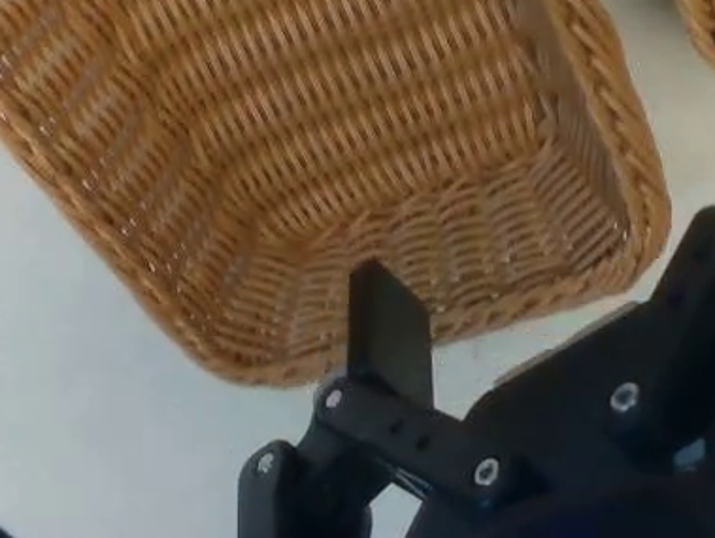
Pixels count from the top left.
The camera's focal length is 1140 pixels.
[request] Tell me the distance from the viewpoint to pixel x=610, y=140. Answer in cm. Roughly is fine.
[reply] around 37cm
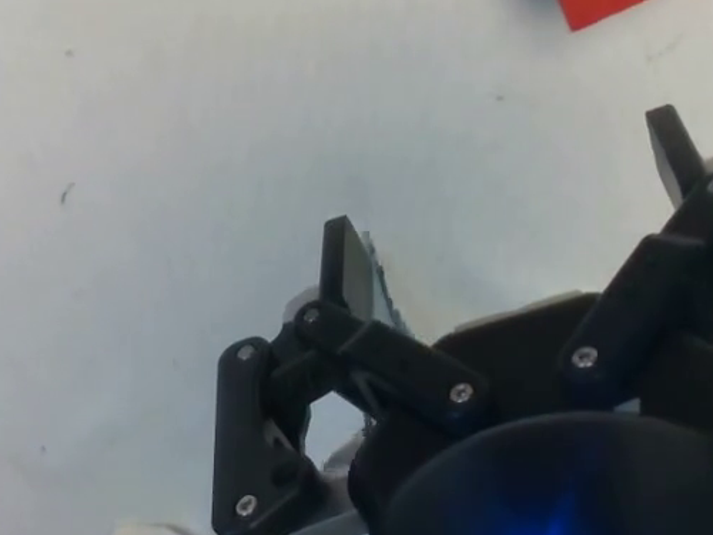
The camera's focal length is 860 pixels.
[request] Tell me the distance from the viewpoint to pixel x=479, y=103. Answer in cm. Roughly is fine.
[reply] around 41cm
